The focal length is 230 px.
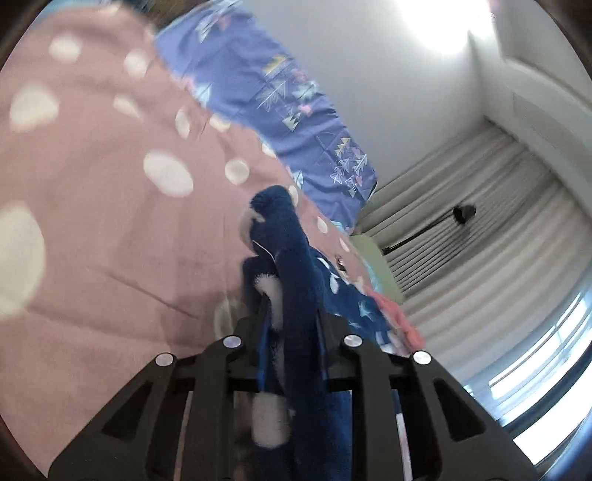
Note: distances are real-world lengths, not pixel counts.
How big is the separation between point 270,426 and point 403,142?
1.850 metres

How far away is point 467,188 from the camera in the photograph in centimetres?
131.7

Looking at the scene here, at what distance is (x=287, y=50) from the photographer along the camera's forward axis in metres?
0.777

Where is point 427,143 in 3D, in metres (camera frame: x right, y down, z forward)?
(1.122, -0.809, 1.529)

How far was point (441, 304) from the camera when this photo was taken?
1.195m

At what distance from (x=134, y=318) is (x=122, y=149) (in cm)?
16.4

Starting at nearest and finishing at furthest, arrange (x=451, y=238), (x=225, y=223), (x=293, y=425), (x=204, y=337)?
(x=293, y=425), (x=204, y=337), (x=225, y=223), (x=451, y=238)

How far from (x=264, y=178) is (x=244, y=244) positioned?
40.3 centimetres

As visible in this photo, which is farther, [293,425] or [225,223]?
[225,223]

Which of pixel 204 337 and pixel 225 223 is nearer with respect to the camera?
pixel 204 337

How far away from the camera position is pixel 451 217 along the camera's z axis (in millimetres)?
1329

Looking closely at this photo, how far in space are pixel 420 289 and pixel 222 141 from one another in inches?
55.72

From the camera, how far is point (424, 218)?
148.7 centimetres

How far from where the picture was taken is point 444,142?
1.547 m

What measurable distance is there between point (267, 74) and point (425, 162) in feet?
4.918

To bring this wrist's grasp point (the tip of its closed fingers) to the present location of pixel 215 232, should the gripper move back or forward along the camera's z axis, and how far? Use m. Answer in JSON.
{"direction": "forward", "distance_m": 0.095}

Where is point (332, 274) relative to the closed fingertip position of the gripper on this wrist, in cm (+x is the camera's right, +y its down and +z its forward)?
(5.7, 1.4, 19.2)

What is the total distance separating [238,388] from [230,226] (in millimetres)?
213

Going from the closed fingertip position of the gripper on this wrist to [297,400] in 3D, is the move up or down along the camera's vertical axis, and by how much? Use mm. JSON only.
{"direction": "down", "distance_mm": 35}

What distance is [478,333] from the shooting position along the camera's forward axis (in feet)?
3.151

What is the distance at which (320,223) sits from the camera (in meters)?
0.848

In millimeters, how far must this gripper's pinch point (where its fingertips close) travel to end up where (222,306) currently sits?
72

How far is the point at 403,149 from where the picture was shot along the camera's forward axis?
153.9 cm

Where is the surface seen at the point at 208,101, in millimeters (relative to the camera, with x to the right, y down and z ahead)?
(-315, -522, 695)

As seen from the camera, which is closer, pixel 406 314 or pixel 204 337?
pixel 204 337

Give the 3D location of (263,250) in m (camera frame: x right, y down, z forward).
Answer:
(-0.017, 0.006, 0.135)

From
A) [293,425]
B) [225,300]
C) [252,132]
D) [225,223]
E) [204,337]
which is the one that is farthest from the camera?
[252,132]
